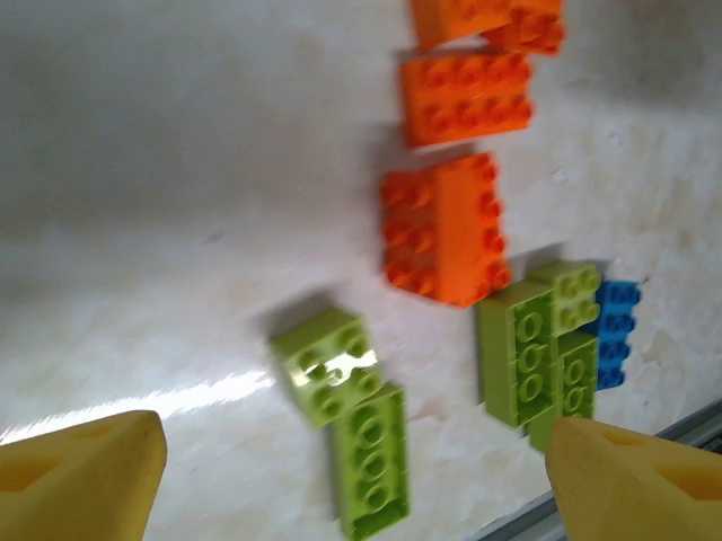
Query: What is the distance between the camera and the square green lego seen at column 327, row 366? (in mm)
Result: I'd estimate 150 millimeters.
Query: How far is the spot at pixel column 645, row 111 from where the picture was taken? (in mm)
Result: About 260 millimeters from the camera.
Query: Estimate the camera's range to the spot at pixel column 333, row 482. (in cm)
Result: 18.8 centimeters from the camera.
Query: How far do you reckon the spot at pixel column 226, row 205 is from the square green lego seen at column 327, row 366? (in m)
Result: approx 0.064 meters
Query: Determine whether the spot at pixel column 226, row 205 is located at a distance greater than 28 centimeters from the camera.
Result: no
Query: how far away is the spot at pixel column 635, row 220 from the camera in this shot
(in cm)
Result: 27.5 centimeters from the camera.
